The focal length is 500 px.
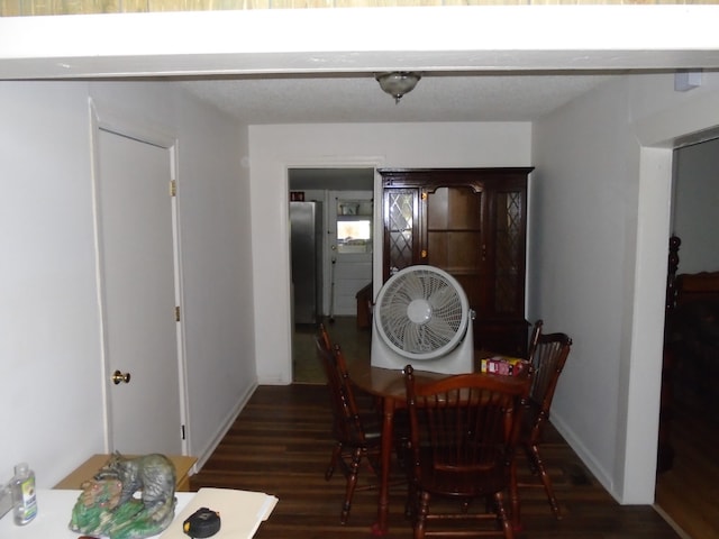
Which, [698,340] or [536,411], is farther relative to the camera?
[698,340]

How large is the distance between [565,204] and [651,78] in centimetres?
112

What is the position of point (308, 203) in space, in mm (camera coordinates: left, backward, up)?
(667, -6488, 857)

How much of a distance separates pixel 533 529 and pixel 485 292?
5.93 feet

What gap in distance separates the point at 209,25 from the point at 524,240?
10.4 ft

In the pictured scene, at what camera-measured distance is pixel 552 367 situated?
2.53 m

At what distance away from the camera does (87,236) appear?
6.05 ft

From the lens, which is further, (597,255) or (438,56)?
(597,255)

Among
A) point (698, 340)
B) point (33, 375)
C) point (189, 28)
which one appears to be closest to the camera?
point (189, 28)

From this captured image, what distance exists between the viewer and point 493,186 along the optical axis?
377cm

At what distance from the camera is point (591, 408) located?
9.62 feet

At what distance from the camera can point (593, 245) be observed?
2896mm

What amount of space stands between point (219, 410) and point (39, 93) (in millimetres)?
2348

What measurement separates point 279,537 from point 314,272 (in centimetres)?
453

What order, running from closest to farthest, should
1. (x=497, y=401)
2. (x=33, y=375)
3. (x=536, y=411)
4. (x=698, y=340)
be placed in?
(x=33, y=375), (x=497, y=401), (x=536, y=411), (x=698, y=340)

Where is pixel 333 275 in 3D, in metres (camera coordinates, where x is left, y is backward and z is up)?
(0.40, -7.44, -0.09)

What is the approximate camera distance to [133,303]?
87.5 inches

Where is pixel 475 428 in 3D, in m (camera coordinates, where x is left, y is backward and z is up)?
(-0.48, -2.07, -0.66)

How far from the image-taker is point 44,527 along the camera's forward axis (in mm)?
1265

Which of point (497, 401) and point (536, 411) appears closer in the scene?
point (497, 401)

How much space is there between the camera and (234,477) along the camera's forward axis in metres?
2.85

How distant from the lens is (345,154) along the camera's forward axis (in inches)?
162

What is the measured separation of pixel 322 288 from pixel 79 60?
6327 millimetres
